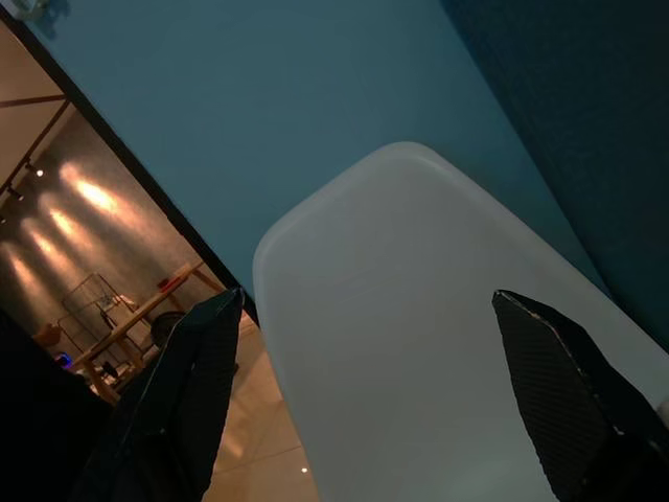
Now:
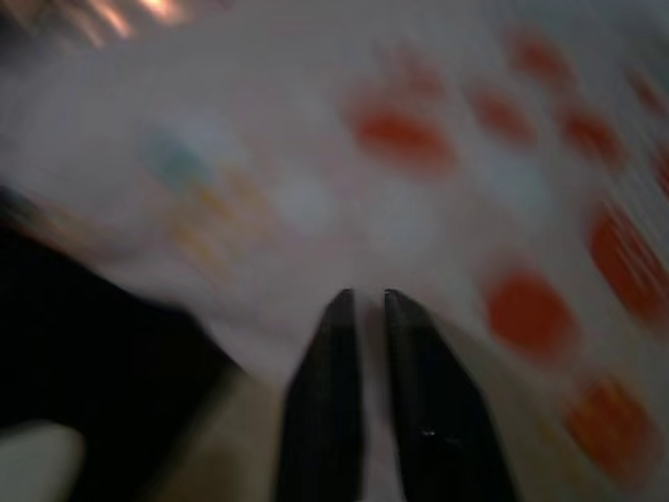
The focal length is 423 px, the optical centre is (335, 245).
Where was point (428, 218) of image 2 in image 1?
out of view
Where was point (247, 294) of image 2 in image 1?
out of view
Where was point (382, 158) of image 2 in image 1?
out of view
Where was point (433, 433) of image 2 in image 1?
on the gripper
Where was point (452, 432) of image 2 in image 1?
on the gripper
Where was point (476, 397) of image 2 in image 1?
on the gripper
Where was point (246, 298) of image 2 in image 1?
out of view
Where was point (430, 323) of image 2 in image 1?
on the gripper
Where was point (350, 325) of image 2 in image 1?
on the gripper
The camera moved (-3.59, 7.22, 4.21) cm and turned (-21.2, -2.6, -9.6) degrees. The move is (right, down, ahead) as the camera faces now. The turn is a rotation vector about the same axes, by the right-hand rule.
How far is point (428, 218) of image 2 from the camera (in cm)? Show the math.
In image 1: out of view, so can't triangulate
Depth ≈ 12.6 cm
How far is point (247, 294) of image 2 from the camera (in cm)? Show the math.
In image 1: out of view, so can't triangulate
Depth ≈ 12.4 cm
